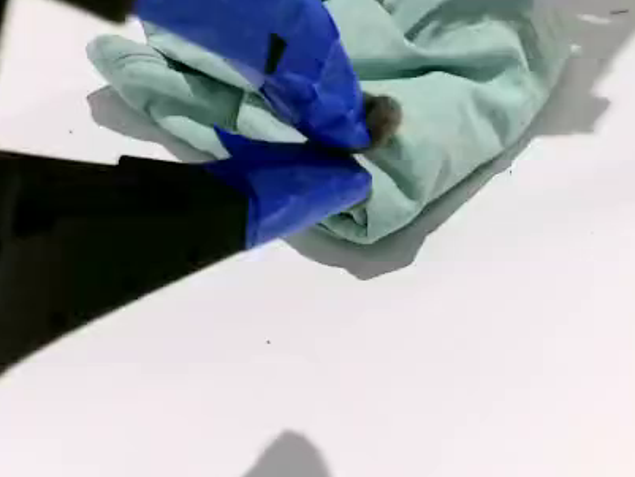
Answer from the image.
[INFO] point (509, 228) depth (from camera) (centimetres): 19.4
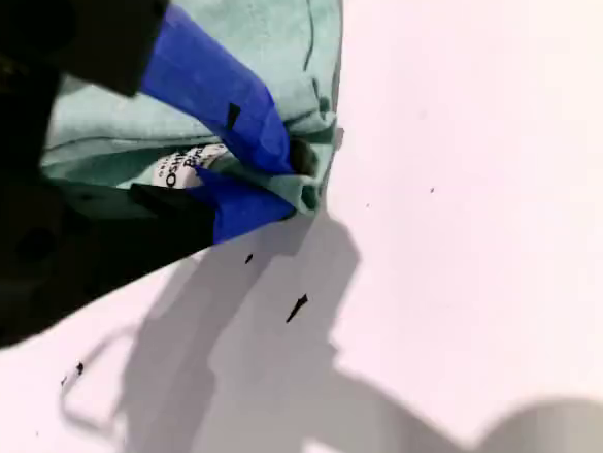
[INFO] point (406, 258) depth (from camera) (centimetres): 9.5
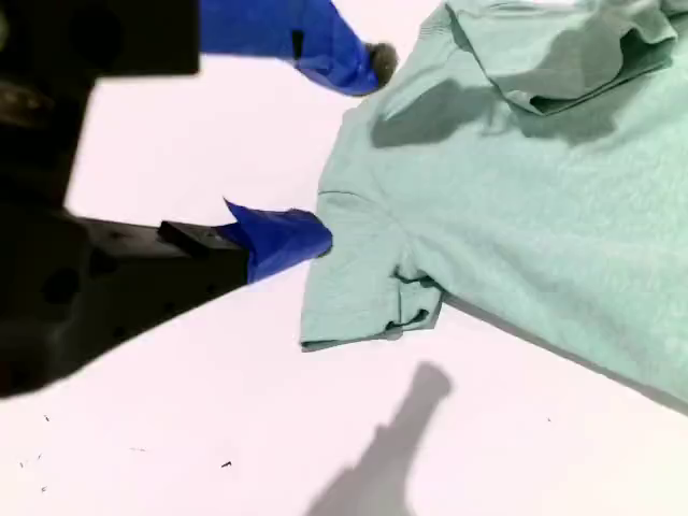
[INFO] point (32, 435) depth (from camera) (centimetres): 25.6
